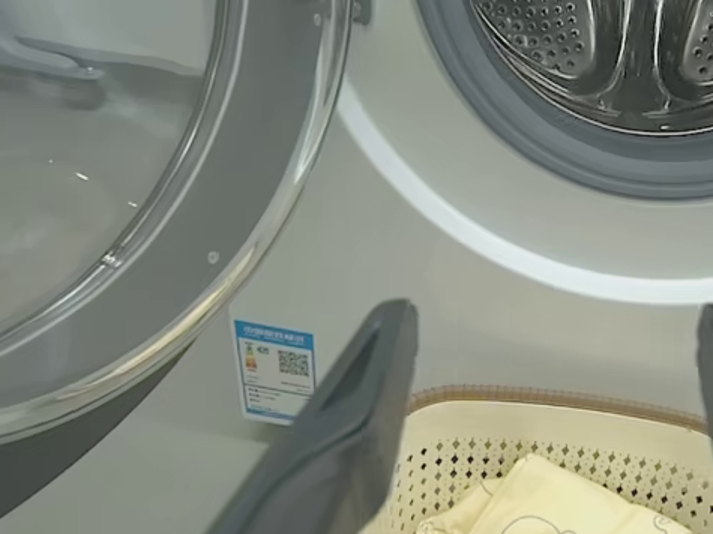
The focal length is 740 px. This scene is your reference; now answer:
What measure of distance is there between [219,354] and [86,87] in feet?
1.210

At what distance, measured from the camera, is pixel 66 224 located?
0.327 meters

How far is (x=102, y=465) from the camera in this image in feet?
2.205

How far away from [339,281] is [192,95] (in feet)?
0.766

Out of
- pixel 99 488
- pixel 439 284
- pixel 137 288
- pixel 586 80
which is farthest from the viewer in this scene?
pixel 99 488

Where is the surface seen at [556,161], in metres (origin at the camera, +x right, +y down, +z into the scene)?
(0.127, -0.068, 0.467)

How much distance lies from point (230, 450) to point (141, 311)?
15.51 inches

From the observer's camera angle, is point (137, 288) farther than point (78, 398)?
Yes

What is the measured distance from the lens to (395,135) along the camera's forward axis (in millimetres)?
492

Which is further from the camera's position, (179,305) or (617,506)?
(617,506)

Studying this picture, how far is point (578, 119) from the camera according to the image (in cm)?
46.0

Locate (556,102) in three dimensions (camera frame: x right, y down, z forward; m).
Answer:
(0.125, -0.105, 0.458)

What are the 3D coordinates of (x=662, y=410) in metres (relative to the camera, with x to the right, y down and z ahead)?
(0.220, 0.108, 0.514)

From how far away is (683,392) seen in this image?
20.40 inches

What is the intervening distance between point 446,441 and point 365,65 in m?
0.275

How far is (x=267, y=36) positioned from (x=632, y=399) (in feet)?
1.225

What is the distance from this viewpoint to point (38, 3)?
27.3cm

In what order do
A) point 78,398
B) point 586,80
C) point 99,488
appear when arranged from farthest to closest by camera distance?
1. point 99,488
2. point 586,80
3. point 78,398

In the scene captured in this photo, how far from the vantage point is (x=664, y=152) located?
45.2 cm

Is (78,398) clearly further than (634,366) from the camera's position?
No

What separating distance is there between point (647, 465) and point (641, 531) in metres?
0.061

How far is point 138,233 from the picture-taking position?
35.2cm

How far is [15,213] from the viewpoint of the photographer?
304mm
